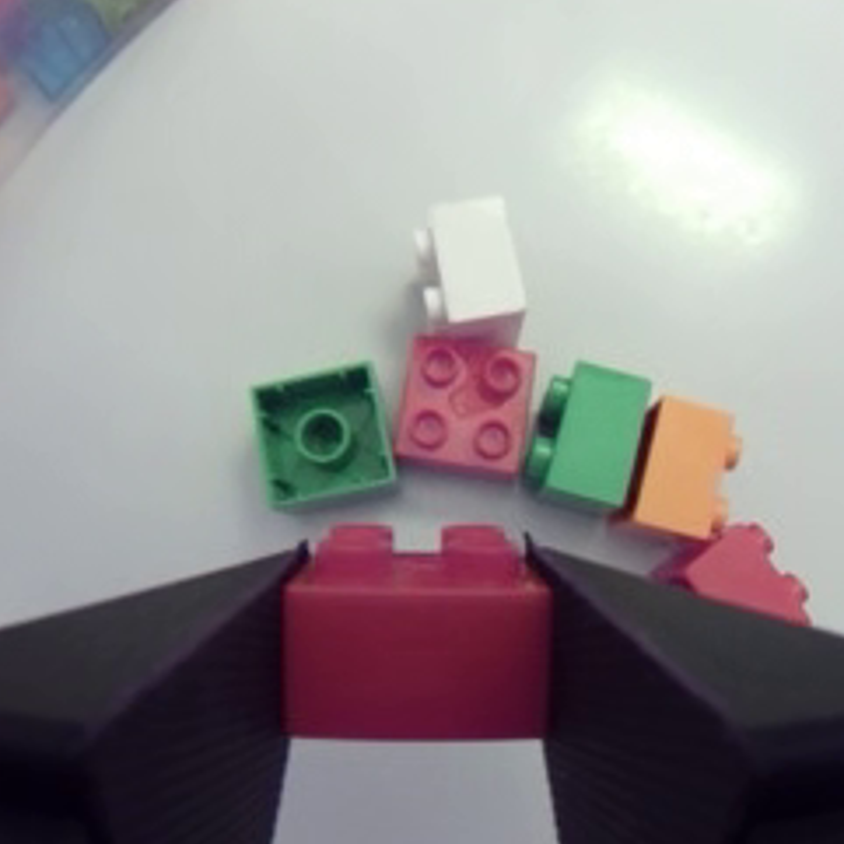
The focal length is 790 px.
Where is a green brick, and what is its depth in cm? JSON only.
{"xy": [320, 418], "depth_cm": 19.7}
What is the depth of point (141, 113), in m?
0.25
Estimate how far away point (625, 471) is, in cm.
17.7
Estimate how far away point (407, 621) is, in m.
0.09
